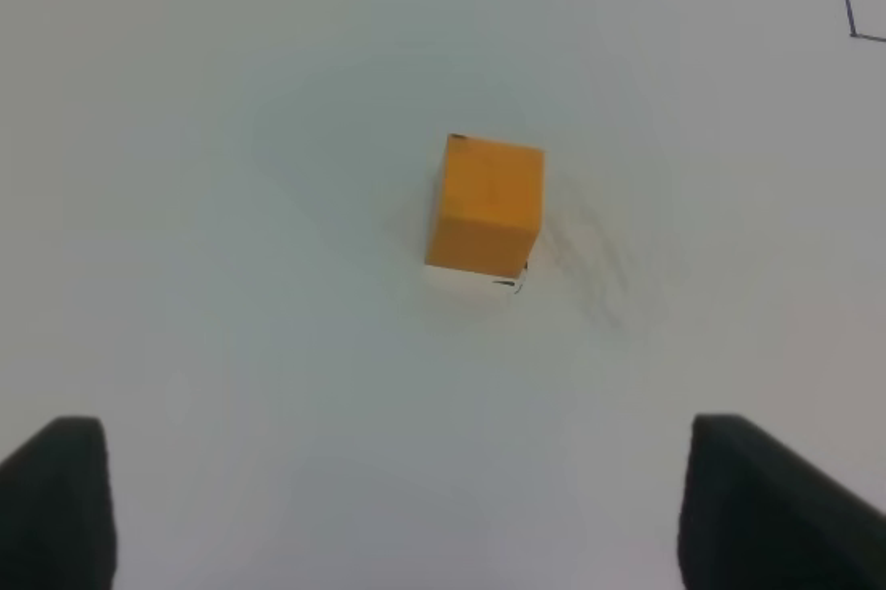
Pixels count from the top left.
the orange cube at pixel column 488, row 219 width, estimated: 4 cm
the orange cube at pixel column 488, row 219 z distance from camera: 36 cm
